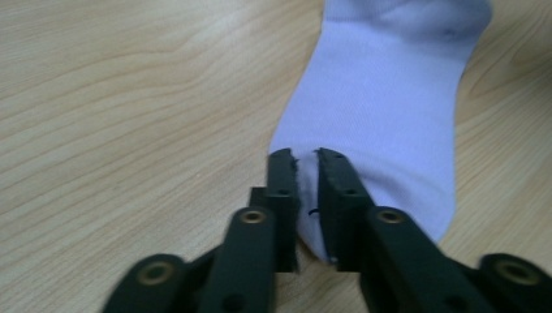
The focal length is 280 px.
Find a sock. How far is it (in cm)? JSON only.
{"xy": [370, 107], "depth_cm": 14.2}
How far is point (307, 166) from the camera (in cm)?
10.3
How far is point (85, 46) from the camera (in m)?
0.150
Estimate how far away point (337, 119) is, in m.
0.126
